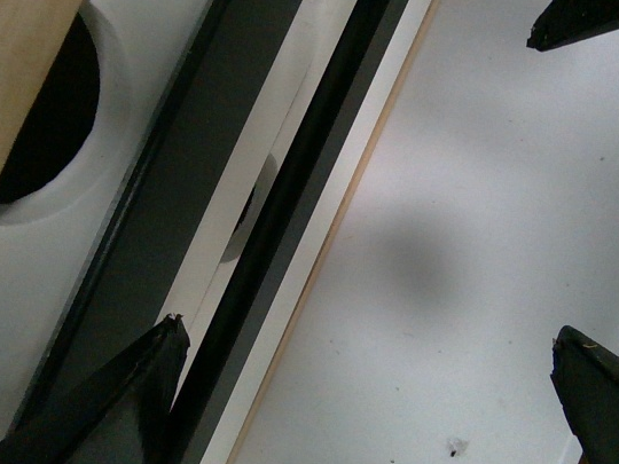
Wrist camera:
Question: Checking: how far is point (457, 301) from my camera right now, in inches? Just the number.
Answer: 9

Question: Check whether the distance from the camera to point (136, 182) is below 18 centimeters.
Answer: yes

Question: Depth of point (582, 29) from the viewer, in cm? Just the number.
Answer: 11

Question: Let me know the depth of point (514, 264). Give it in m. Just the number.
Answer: 0.24

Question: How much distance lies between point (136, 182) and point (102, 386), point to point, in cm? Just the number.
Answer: 4

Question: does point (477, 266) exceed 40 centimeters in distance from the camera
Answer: no

